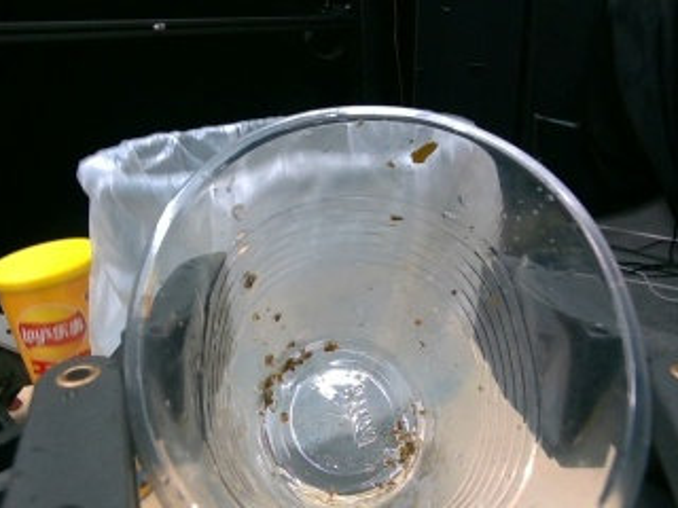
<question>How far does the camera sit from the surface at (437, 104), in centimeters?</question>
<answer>around 172.7 cm</answer>
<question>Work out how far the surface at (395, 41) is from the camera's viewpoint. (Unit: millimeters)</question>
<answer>around 1698 mm</answer>
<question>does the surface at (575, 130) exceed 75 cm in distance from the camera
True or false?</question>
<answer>true</answer>
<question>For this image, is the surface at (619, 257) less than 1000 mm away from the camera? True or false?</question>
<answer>false</answer>
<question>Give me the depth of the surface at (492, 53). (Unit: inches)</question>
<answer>around 62.5 in</answer>
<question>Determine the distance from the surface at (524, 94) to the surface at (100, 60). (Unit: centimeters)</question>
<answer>around 130.3 cm</answer>
